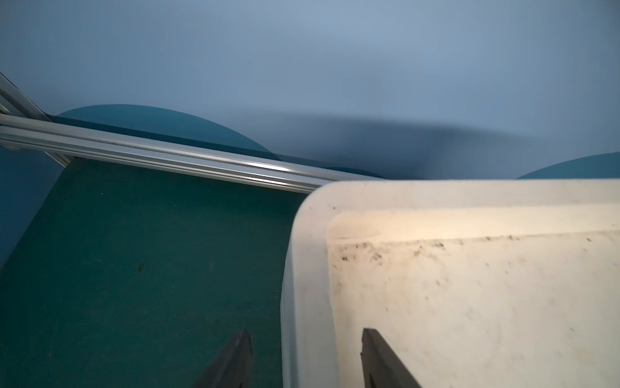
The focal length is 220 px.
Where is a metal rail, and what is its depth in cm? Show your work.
Pixel: (168, 161)
Opposite edges: (186, 173), (190, 146)
Apparent span = sqrt((190 - 186)^2 + (173 - 146)^2) = 27 px
Actual span ≈ 3.9 cm
Distance from the camera = focal length * actual span / apparent span = 220 * 3.9 / 27 = 31.8 cm
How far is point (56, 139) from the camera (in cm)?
30.4
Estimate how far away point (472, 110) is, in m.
0.256
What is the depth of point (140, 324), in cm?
29.8
